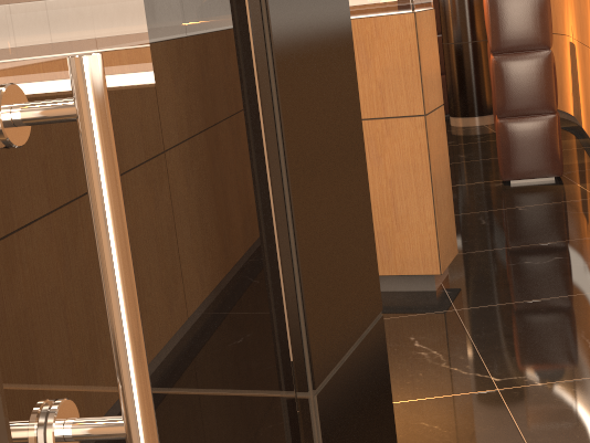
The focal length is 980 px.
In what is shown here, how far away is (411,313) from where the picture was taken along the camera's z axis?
4833 mm

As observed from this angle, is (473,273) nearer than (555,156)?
Yes

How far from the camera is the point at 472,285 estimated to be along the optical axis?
5.14 meters

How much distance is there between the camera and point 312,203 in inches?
63.5

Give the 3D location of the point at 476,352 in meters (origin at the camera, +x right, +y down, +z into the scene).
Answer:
(0.78, 0.56, 4.21)

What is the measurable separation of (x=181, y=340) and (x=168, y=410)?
0.08 m

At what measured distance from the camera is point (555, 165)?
24.1 feet

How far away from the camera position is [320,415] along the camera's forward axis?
63.8 inches

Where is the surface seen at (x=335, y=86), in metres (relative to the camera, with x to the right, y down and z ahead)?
(0.07, -0.24, 1.74)

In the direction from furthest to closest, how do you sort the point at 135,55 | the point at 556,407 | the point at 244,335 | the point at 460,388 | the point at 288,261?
the point at 460,388
the point at 556,407
the point at 288,261
the point at 244,335
the point at 135,55

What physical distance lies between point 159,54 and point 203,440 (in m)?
0.43

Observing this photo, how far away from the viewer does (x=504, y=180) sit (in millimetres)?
7470

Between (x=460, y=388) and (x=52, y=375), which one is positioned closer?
(x=52, y=375)

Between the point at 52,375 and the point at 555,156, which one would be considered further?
the point at 555,156

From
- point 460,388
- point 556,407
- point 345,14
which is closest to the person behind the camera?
point 345,14

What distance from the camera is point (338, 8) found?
5.80 ft

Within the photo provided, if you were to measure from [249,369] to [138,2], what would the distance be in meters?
0.54

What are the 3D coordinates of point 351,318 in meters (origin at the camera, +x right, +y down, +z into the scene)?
(0.10, 0.17, 1.78)

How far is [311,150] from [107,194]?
92 cm

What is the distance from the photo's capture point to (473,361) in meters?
4.12

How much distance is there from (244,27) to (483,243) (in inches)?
184

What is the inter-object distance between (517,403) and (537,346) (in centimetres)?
58

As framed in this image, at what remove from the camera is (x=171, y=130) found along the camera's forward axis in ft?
3.55
